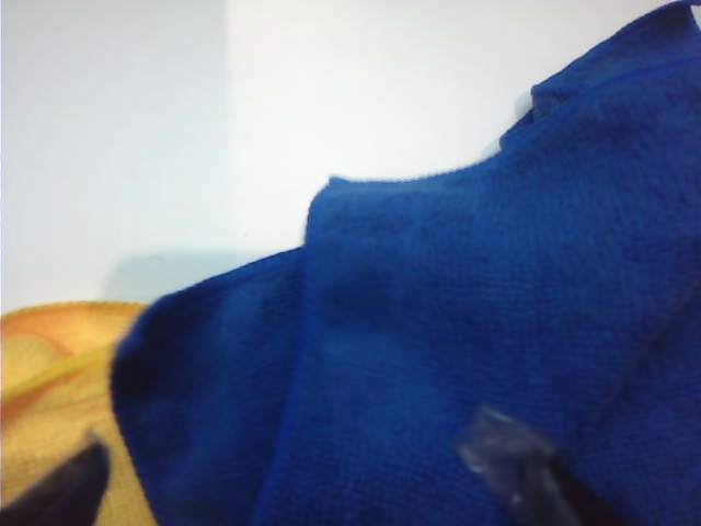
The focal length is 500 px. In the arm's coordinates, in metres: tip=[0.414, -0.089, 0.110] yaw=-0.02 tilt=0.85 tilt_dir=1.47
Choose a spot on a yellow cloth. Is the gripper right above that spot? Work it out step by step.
Yellow cloth: pixel (57, 345)
Spot straight below the gripper: (310, 458)
Offset right in the picture ~ -0.072 m
Offset up in the picture ~ 0.028 m
Picture right, in the arm's axes = (cos(yaw), sin(yaw)) = (cos(-0.02), sin(-0.02)) = (1.000, -0.020)
Picture up, in the arm's axes = (-sin(yaw), cos(yaw)) = (0.020, 1.000)
Move = offset right * picture right + offset up * picture up = -0.072 * (1.000, -0.020) + 0.028 * (0.020, 1.000) = (-0.071, 0.029) m
Target = tip + move = (0.414, -0.089) + (-0.071, 0.029) = (0.343, -0.060) m
Length of the move = sqrt((-0.071)**2 + 0.029**2) = 0.077 m
Lined up (within 0.02 m)? 0.077 >= 0.02, so no
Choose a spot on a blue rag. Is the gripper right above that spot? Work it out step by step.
Blue rag: pixel (302, 388)
Spot straight below the gripper: (310, 458)
Offset right in the picture ~ -0.003 m
Offset up in the picture ~ 0.016 m
Picture right, in the arm's axes = (cos(yaw), sin(yaw)) = (cos(-0.02), sin(-0.02)) = (1.000, -0.020)
Picture up, in the arm's axes = (-sin(yaw), cos(yaw)) = (0.020, 1.000)
Move = offset right * picture right + offset up * picture up = -0.003 * (1.000, -0.020) + 0.016 * (0.020, 1.000) = (-0.003, 0.016) m
Target = tip + move = (0.414, -0.089) + (-0.003, 0.016) = (0.411, -0.073) m
Length of the move = sqrt((-0.003)**2 + 0.016**2) = 0.016 m
Lined up (within 0.02 m)? 0.016 < 0.02, so yes
